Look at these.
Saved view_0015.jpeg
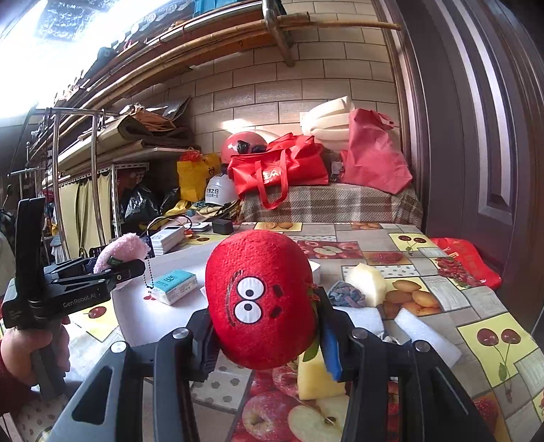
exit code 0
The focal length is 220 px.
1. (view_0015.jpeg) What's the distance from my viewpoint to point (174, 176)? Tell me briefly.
About 127.5 cm.
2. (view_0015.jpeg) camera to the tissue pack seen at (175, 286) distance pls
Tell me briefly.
Maybe 30.9 cm.
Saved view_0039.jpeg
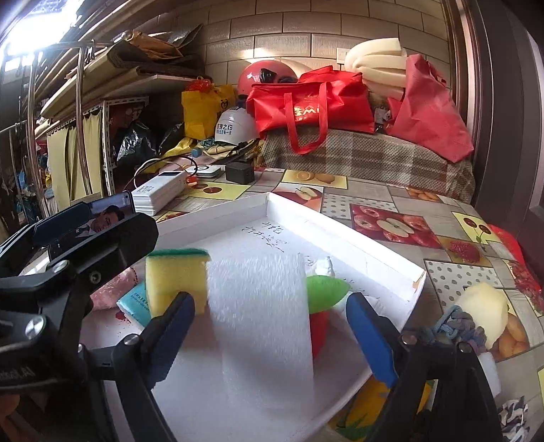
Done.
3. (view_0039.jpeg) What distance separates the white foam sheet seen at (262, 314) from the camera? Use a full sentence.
The camera is 10.5 cm from the white foam sheet seen at (262, 314).
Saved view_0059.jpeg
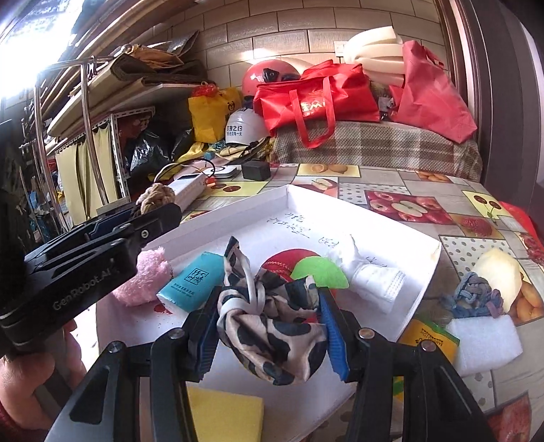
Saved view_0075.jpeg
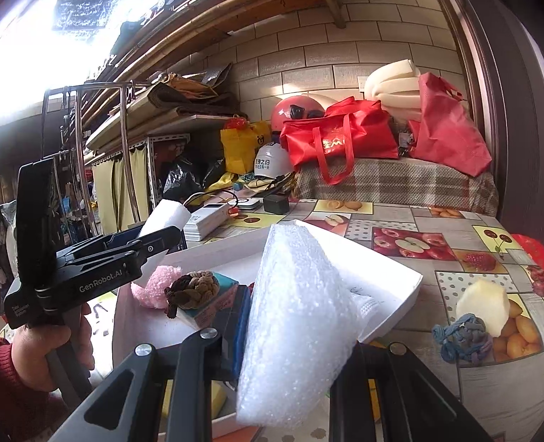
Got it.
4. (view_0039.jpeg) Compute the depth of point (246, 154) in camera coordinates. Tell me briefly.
It's about 79.1 cm away.
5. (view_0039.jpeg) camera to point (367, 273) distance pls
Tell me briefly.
It's 22.3 cm away.
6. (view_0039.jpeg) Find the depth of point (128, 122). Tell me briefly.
I'd estimate 87.2 cm.
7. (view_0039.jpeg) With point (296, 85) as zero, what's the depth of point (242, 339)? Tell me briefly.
Looks like -50.4 cm.
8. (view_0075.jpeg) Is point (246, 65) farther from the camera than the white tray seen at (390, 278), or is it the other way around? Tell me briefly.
Point (246, 65) is more distant.
